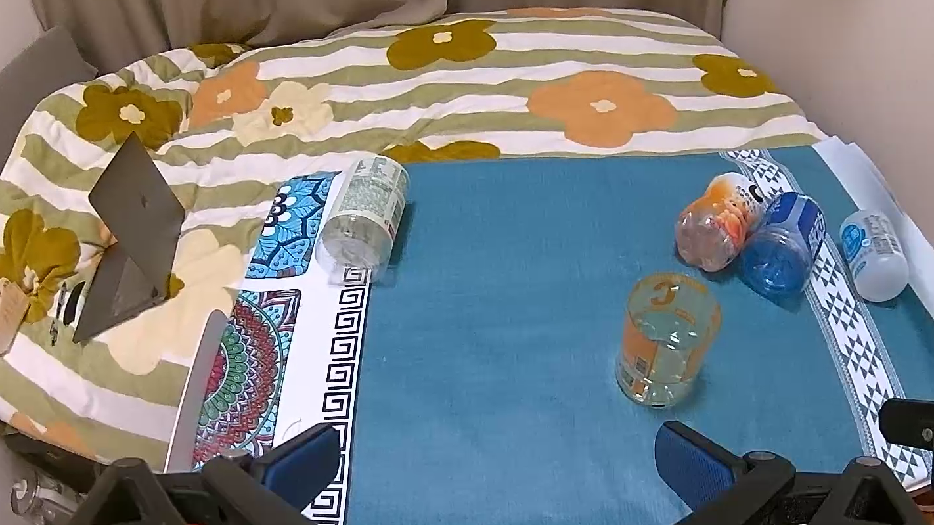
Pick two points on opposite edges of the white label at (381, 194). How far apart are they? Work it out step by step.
True size ≈ 5.4 cm
Endpoints: (347, 181), (405, 204)
Size in the image = √((405 − 347)² + (204 − 181)²) = 62 px
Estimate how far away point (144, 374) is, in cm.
57.6
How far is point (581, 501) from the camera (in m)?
0.293
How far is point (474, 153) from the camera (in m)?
0.805
